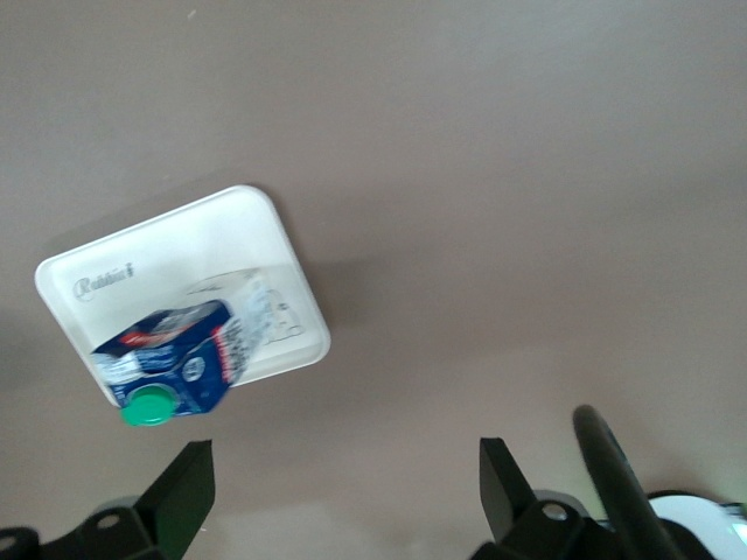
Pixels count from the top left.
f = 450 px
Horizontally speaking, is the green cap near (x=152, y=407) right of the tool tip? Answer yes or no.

No.

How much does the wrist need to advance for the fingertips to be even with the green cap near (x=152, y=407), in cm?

15.6

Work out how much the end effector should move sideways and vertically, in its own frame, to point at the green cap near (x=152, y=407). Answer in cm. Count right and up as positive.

(-14.9, -4.9)

